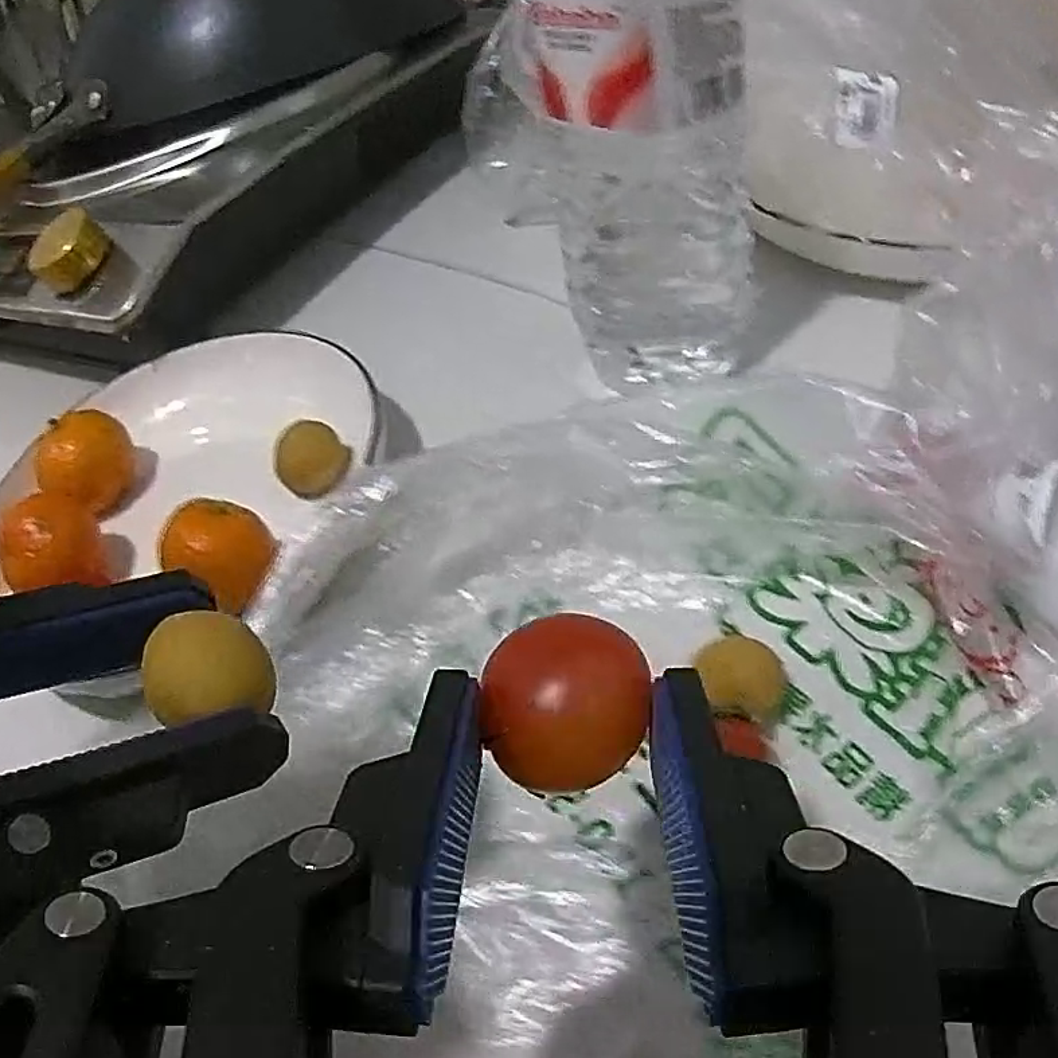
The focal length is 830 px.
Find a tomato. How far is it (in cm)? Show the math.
Pixel: (566, 699)
Opposite edges: (565, 613), (565, 796)
Size in pixels = 796 - 613 = 183 px
Actual size ≈ 2.8 cm
Depth = focal length * actual size / size in pixels = 830 * 2.8 / 183 = 12.7 cm
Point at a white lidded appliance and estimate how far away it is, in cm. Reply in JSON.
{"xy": [843, 187], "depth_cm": 31.8}
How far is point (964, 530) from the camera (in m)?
0.189
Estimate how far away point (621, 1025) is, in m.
0.157
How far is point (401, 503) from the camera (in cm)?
21.8
